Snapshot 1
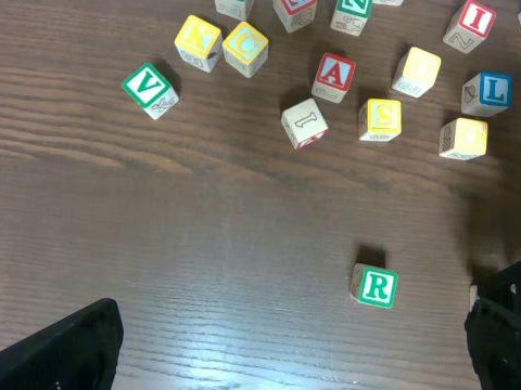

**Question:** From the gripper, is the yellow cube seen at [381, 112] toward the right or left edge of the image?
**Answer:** right

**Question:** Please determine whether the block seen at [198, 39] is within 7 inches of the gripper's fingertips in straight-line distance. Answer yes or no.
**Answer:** no

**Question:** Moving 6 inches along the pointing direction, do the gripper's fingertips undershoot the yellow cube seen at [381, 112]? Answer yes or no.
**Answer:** yes

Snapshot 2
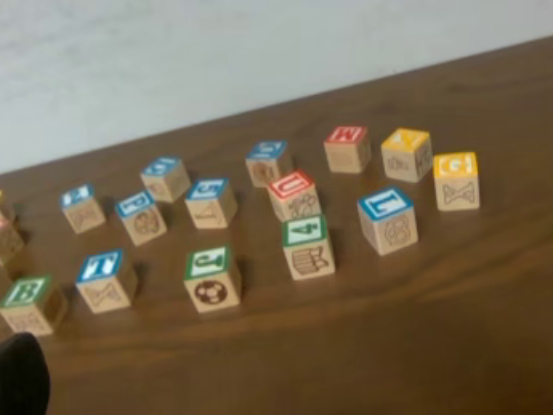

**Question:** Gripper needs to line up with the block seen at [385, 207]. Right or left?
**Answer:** right

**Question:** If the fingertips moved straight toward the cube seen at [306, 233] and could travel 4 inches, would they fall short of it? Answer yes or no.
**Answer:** yes

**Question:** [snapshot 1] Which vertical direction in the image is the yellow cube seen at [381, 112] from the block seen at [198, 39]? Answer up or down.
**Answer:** down

